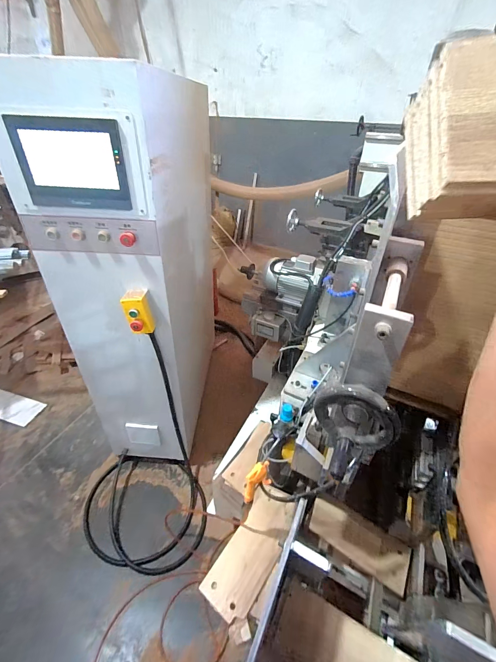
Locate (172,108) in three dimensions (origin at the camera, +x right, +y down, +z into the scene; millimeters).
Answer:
(-224, -657, 806)

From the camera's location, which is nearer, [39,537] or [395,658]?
[395,658]

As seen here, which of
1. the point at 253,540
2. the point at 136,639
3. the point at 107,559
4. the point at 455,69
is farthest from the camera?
the point at 107,559

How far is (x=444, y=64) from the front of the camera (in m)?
0.247

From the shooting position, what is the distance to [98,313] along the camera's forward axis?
3.361ft

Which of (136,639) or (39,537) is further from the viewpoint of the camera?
(39,537)

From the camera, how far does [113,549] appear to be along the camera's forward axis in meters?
1.284

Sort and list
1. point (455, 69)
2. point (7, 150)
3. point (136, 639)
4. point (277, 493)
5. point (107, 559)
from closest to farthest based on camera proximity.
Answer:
1. point (455, 69)
2. point (7, 150)
3. point (277, 493)
4. point (136, 639)
5. point (107, 559)

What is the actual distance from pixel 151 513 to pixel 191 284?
1052 mm

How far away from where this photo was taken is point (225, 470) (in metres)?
1.173

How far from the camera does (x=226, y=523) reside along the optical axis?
1389mm

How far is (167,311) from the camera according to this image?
1011mm

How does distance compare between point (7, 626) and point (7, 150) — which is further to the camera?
point (7, 626)

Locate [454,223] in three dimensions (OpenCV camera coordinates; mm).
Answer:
(366, -196, 515)

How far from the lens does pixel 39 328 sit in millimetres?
2248

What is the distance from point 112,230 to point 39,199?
0.214 m

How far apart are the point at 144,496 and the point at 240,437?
560 millimetres

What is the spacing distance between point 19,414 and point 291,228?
1.835 meters

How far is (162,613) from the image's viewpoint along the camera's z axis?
1.174 meters

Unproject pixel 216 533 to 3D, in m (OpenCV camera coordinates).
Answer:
(-0.140, 0.875, 1.373)

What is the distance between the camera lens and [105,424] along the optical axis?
1381 millimetres

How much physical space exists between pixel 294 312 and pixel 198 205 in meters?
0.643

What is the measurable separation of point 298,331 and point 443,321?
544 mm
